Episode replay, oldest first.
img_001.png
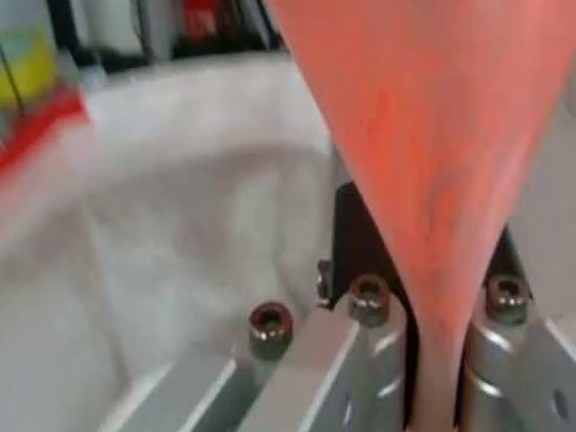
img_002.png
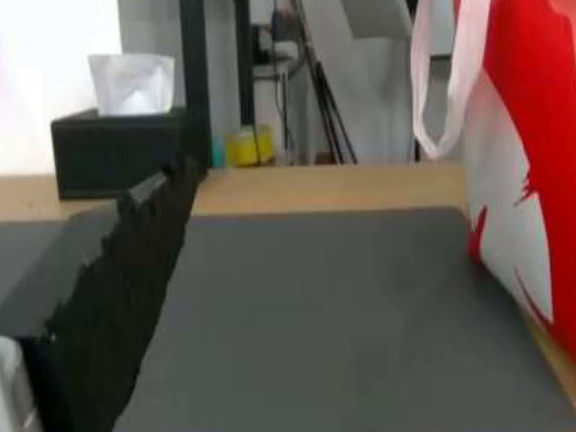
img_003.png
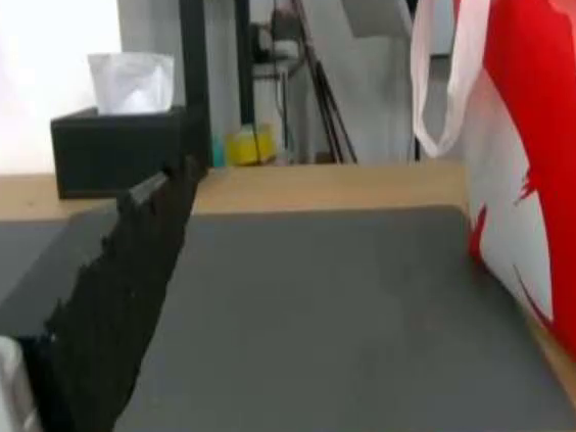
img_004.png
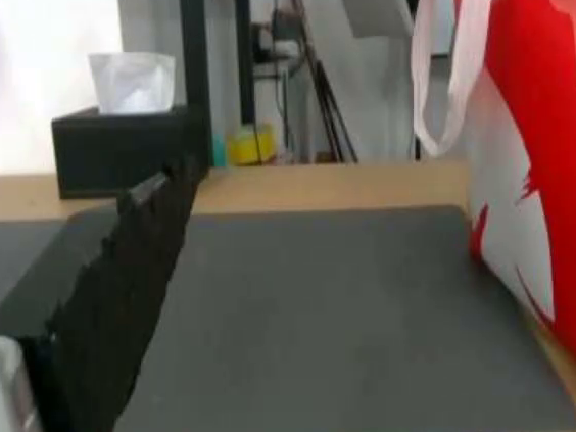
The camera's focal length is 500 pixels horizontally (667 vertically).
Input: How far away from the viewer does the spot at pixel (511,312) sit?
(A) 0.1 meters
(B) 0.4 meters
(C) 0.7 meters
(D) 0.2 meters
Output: B
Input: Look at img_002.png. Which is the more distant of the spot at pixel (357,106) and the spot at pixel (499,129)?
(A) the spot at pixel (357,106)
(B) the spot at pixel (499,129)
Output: A
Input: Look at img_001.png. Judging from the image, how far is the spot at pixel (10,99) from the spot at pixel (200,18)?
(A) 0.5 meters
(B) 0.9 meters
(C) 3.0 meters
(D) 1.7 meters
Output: D
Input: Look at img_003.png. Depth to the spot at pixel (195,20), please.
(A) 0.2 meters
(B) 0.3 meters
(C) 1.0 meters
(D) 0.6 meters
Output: C
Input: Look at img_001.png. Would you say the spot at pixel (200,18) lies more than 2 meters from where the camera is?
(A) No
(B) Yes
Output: B
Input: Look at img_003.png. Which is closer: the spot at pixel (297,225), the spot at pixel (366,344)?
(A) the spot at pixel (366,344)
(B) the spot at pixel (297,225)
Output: A
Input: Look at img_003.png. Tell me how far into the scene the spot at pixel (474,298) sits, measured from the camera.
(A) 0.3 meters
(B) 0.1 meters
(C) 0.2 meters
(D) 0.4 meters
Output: D
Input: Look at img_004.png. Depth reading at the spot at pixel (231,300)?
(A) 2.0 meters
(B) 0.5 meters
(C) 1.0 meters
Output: B
